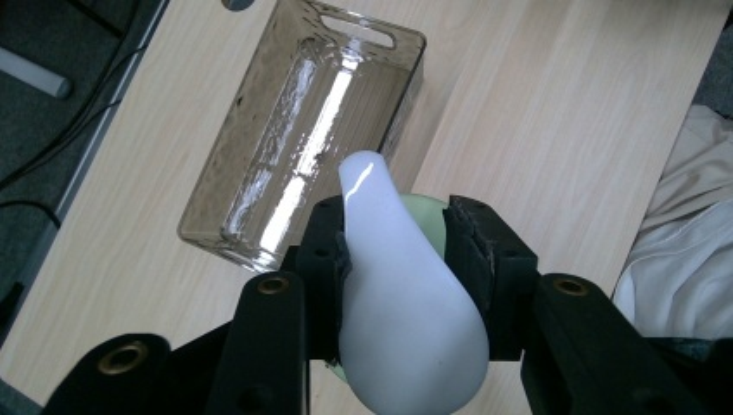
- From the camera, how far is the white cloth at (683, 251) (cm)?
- 37.8 cm
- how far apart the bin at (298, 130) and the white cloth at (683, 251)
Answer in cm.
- 42.6 cm
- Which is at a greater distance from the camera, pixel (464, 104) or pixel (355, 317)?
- pixel (464, 104)
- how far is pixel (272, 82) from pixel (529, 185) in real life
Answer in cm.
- 29.9 cm
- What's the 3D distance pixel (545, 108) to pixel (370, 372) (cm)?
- 39.4 cm
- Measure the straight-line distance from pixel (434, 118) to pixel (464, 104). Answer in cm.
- 3.5 cm
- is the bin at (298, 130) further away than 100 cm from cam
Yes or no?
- no
